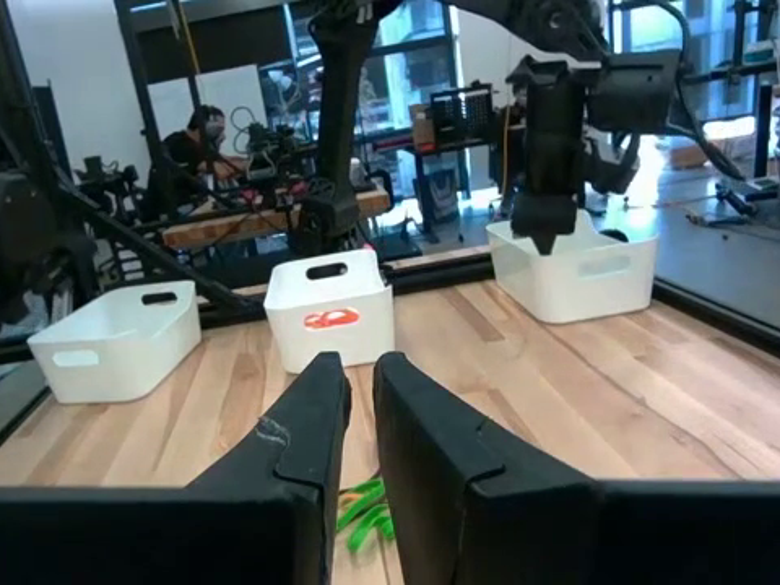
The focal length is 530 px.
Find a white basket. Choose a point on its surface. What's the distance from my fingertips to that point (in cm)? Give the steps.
Where the fingertips would meet: pixel (368, 383), depth ≈ 10.9 cm
White basket: pixel (111, 350), depth ≈ 56.9 cm
Forward = object depth - fingertip depth = 56.9 - 10.9 = 46.0 cm
Right of the fingertips ≈ -23.2 cm
Down from the fingertips ≈ 4.2 cm
Straight-line distance = √(forward² + right² + down²) = √(46.0² + (-23.2)² + 4.2²) = 51.7 cm
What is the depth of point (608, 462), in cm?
36.0
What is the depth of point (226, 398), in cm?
55.6
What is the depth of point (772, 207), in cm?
296.6
